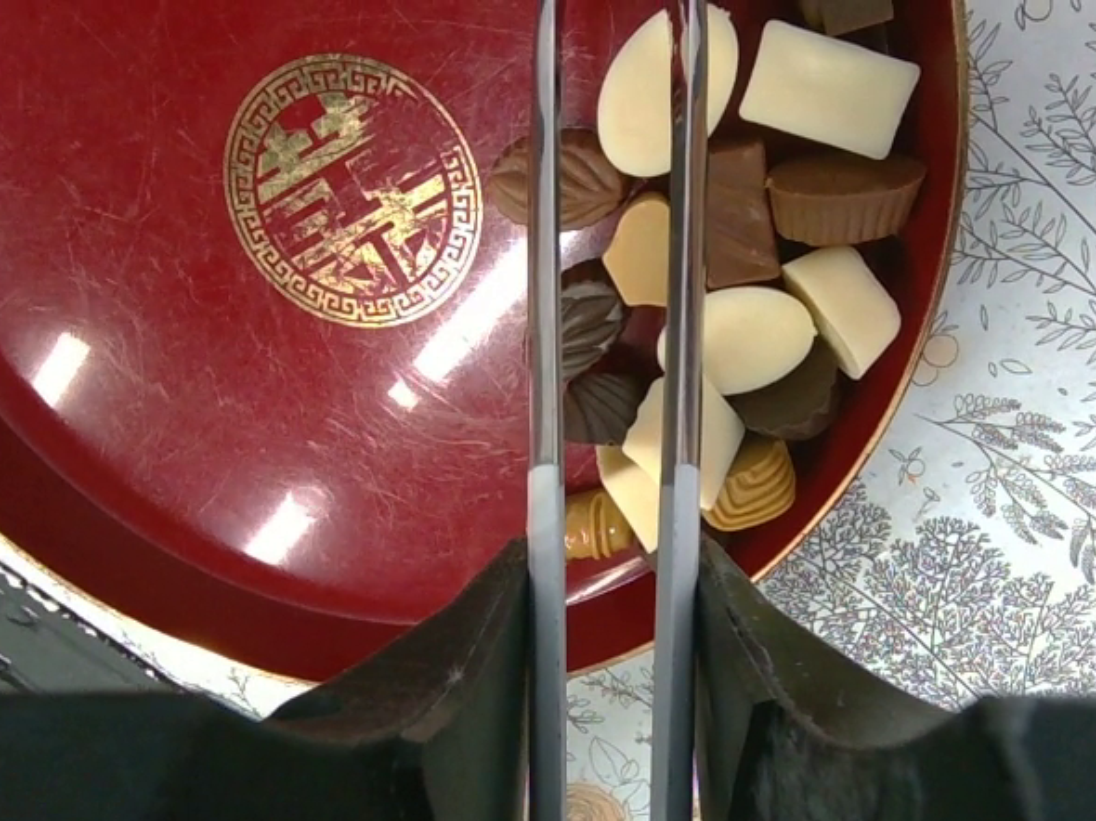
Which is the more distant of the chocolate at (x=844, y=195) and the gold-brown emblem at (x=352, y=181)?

The gold-brown emblem.

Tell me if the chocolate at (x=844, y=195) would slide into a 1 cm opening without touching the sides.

No.

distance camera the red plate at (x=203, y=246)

22.2 cm.

